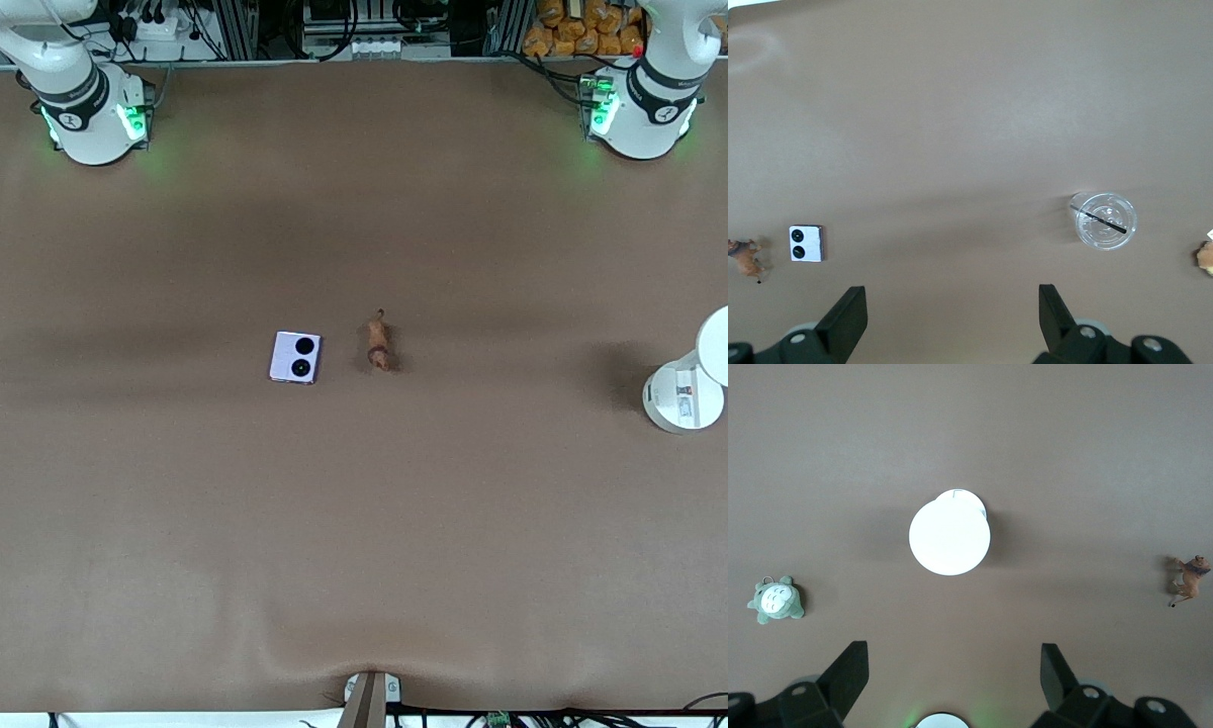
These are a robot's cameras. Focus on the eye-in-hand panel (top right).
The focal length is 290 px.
Relative to the camera, the lion statue at x=745, y=257 sits at a depth of 697 mm.
Taking depth into account, the phone at x=806, y=243 and the lion statue at x=745, y=257 are 158 mm apart.
In camera coordinates, the point at x=1124, y=309 has a depth of 634 mm.
